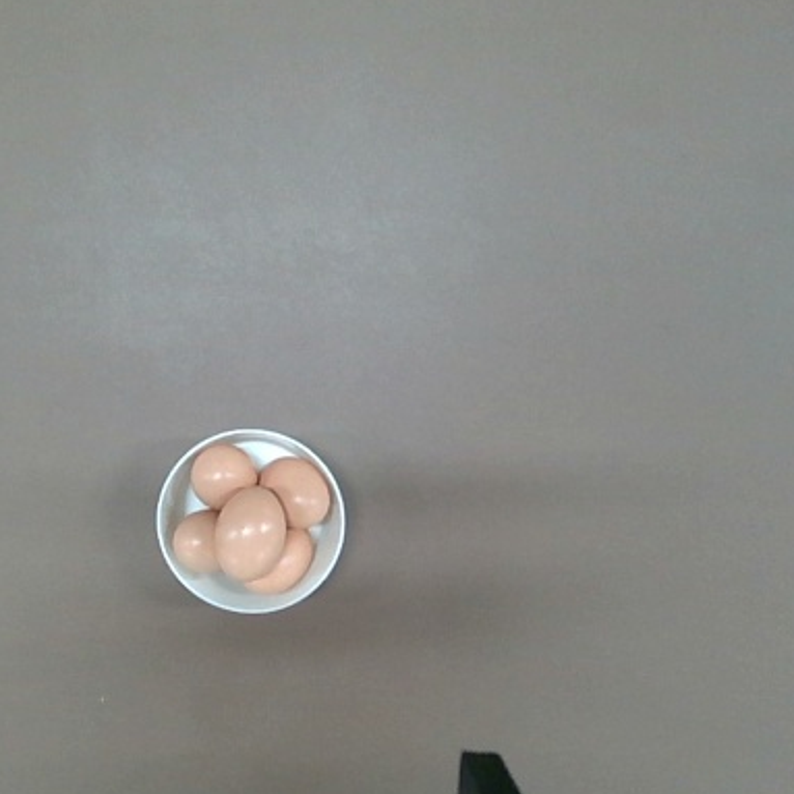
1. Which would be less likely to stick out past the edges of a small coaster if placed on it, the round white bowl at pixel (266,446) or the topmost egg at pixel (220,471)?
The topmost egg.
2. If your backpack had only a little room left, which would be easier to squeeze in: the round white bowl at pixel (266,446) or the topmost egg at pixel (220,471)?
The topmost egg.
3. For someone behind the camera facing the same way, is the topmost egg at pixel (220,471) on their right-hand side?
No.
